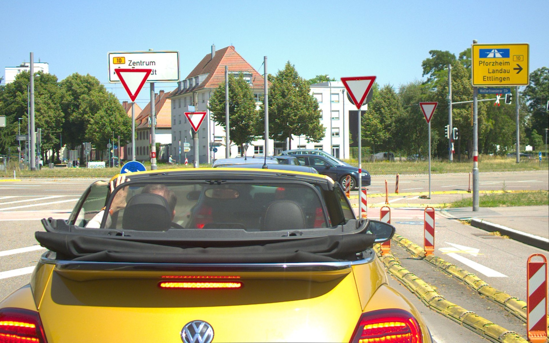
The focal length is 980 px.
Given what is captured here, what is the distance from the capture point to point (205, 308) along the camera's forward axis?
339cm

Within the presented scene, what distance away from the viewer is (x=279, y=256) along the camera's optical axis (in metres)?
3.76

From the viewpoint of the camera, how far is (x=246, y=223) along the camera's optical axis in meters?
4.65

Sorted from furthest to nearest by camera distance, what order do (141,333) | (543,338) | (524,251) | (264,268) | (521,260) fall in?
(524,251) → (521,260) → (543,338) → (264,268) → (141,333)

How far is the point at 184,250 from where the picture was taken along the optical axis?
12.4 feet

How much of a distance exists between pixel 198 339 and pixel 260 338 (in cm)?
22

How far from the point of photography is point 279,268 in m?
3.69

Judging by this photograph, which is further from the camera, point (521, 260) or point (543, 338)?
point (521, 260)

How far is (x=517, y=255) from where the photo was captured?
1530cm

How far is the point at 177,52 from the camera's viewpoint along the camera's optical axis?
83.6ft

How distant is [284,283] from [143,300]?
20.4 inches

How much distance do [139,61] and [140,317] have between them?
22.4 metres

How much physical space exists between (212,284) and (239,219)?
4.10 ft

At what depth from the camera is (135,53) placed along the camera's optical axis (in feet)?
83.4

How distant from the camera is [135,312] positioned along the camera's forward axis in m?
3.43

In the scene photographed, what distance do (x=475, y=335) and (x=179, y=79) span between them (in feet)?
59.2

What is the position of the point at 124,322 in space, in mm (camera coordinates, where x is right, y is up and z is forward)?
(-514, -531, 3396)

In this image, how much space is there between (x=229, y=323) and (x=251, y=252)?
470 mm

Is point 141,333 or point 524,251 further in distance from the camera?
point 524,251

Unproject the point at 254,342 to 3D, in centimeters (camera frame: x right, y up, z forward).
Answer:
(-6, -57, 324)

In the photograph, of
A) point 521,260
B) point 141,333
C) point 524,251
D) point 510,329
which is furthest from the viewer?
point 524,251

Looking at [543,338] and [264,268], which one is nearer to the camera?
[264,268]

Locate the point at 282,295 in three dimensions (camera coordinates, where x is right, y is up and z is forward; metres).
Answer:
(0.03, -0.45, 3.48)
